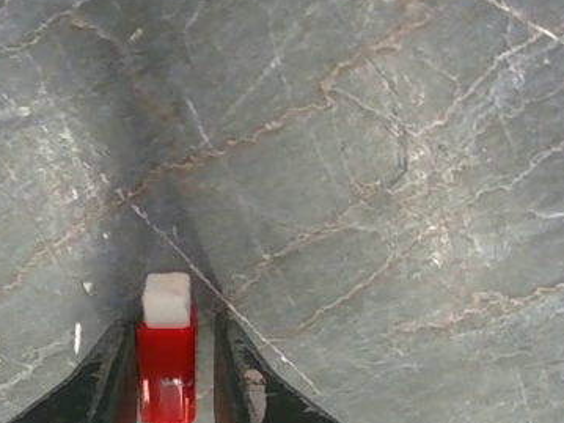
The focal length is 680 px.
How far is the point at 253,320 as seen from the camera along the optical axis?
14.9 centimetres

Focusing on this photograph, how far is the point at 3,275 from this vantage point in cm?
14.0

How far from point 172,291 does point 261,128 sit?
0.123 ft

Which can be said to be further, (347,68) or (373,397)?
(373,397)

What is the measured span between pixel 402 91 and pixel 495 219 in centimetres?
3.4

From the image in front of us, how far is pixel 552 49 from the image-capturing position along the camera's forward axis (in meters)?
0.137

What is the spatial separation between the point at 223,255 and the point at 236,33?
0.148 feet

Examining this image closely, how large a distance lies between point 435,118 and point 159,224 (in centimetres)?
5.9

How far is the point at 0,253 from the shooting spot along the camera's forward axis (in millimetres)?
138

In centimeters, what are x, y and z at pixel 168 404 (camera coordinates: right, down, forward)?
(-2.4, 4.1, 14.0)

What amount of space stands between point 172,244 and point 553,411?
0.320 feet

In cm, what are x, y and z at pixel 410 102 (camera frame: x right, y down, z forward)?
(2.4, -2.1, 13.7)

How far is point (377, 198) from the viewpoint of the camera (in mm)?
143

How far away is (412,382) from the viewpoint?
15.9 centimetres

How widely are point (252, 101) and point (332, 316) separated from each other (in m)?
0.051

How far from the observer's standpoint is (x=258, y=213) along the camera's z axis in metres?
0.141

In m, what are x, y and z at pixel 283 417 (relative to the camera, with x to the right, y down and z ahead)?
(0.000, 0.027, 0.089)

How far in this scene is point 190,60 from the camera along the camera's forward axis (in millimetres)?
130

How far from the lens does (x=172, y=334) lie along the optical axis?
13.5 cm

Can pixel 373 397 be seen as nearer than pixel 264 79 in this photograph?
No
